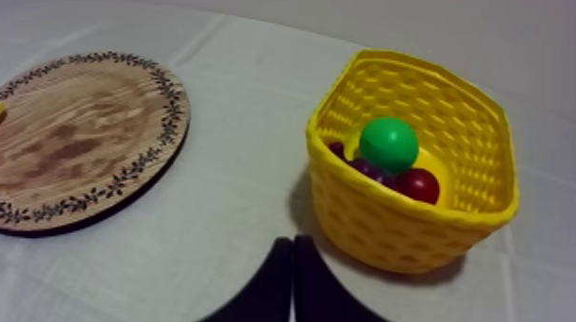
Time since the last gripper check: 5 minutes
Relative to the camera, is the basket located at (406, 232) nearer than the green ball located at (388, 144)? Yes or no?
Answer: yes
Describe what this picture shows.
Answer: A yellow basket holding round green, red and dark purple items sits on a pale cloth, with a round wooden board to the left and dark gripper fingers at the bottom.
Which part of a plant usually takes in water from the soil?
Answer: The roots
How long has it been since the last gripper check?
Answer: It has been 5 minutes since the last gripper check.
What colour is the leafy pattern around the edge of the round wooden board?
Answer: The leafy pattern is dark, close to black.
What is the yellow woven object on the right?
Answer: It is a basket.
